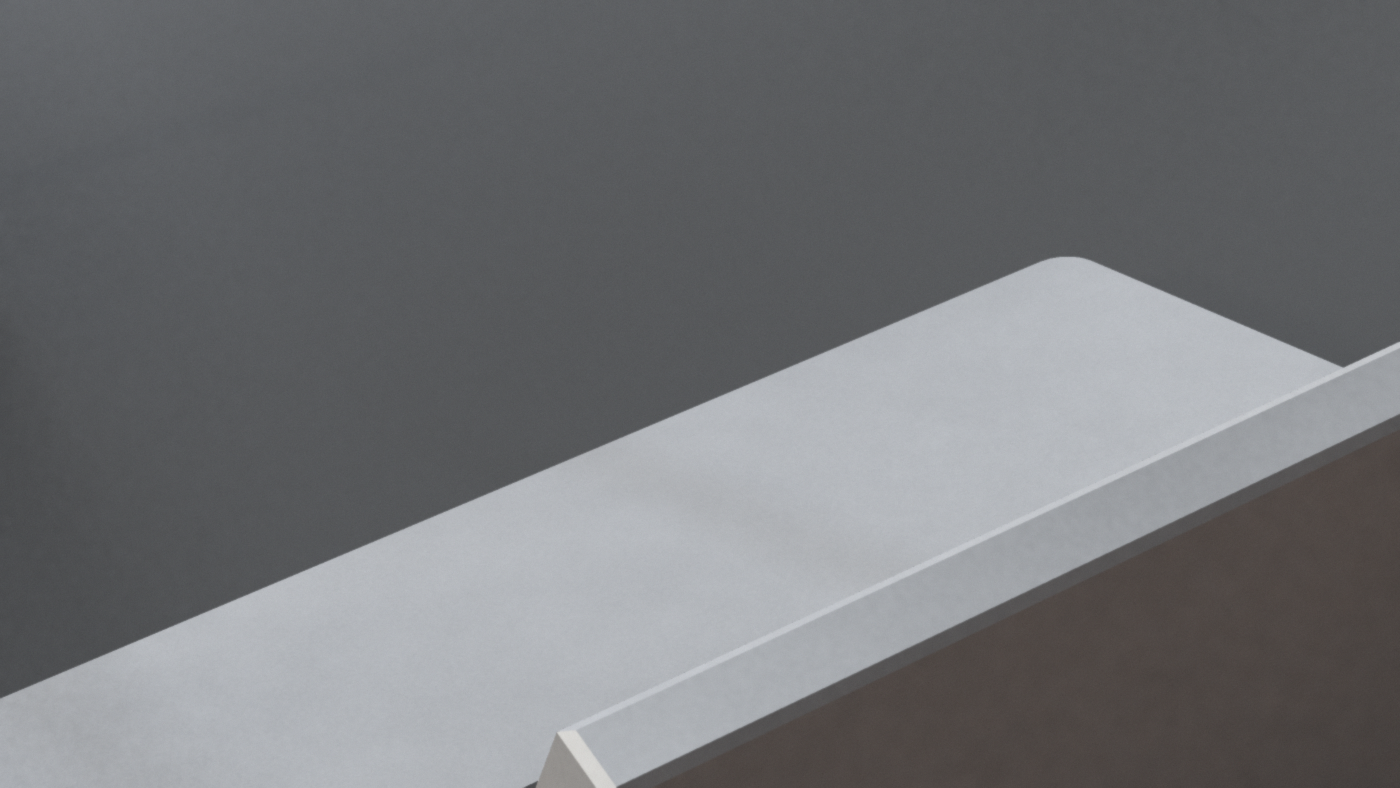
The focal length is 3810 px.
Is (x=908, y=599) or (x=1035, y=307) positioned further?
(x=1035, y=307)

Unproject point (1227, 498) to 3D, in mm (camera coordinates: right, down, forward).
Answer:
(47, 9, 342)

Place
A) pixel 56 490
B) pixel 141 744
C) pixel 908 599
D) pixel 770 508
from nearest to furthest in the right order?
pixel 908 599 → pixel 141 744 → pixel 770 508 → pixel 56 490

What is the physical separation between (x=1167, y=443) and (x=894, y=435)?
2.08 inches

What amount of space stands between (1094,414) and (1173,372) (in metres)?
0.023

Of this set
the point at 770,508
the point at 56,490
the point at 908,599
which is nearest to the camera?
the point at 908,599

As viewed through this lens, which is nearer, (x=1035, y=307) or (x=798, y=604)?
(x=798, y=604)

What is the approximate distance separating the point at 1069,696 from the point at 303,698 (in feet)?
1.079

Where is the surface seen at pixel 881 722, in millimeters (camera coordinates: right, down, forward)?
(16, 29, 331)

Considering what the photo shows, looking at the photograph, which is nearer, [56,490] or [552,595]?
[552,595]

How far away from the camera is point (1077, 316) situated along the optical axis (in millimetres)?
775

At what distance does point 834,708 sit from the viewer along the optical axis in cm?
32.1

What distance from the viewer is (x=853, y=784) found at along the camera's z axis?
33.9cm

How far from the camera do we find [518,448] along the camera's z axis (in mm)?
772

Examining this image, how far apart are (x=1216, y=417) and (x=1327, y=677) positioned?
1.079ft

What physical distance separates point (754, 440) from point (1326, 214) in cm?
16.7

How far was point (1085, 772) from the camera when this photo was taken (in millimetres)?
379

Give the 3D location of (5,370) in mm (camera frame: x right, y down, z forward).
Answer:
(-151, -5, 828)

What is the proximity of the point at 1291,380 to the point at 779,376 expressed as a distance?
0.102 m

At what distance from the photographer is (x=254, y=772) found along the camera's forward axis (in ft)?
2.123

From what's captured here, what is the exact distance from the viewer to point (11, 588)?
739mm

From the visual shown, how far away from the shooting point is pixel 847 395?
2.470 feet

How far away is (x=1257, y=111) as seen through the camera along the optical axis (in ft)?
2.923
